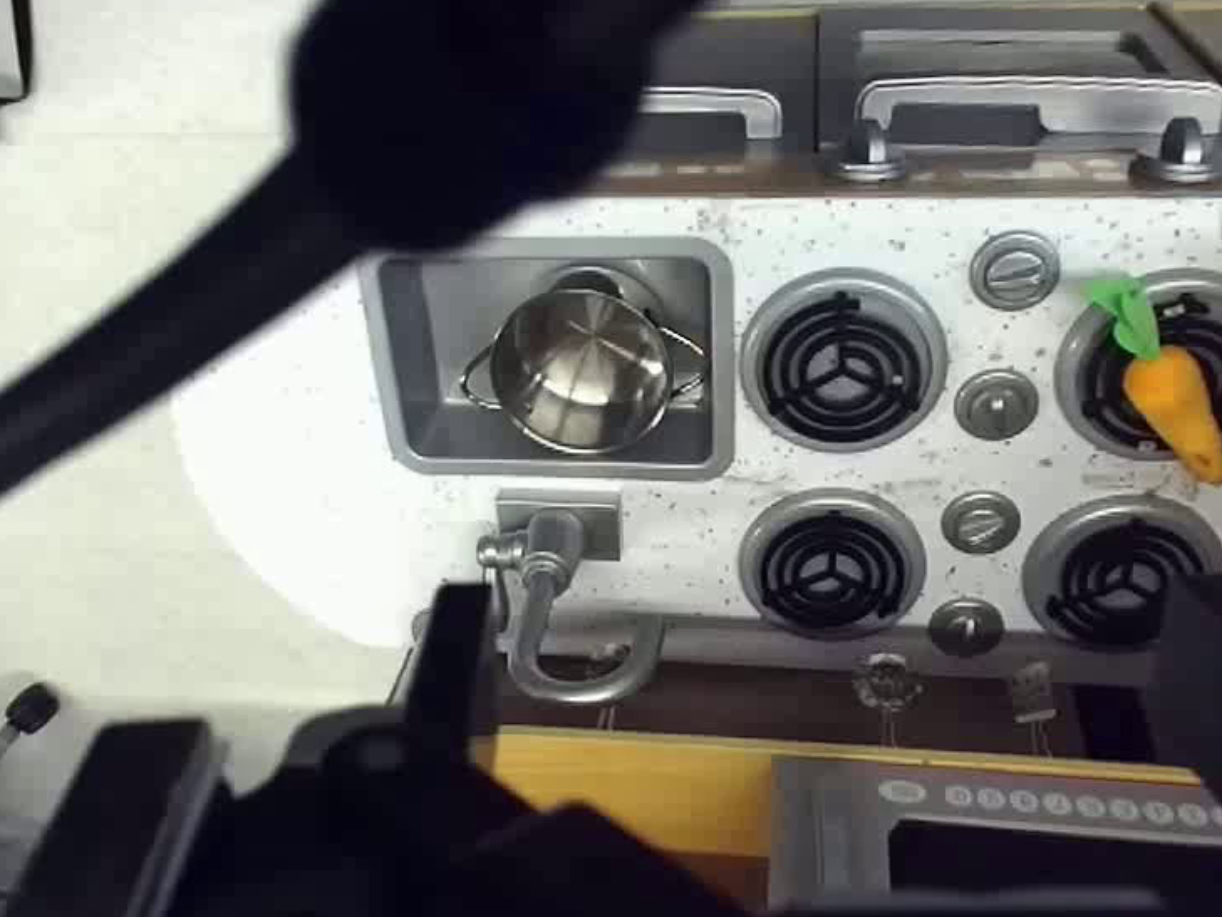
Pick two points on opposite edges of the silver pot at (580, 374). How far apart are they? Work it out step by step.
Actual size ≈ 12.0 cm
Edges: (520, 306), (644, 434)
Size in the image = √((644 − 520)² + (434 − 306)²) = 178 px
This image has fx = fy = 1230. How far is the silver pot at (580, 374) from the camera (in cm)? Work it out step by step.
Distance = focal length × actual size ÷ size in the image = 1230 × 12.0 ÷ 178 = 82.9 cm
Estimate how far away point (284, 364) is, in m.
0.881
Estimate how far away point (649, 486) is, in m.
0.887
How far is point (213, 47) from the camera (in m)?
1.171
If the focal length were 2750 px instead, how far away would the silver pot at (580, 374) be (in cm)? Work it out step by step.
Distance = focal length × actual size ÷ size in the image = 2750 × 12.0 ÷ 178 = 185.4 cm
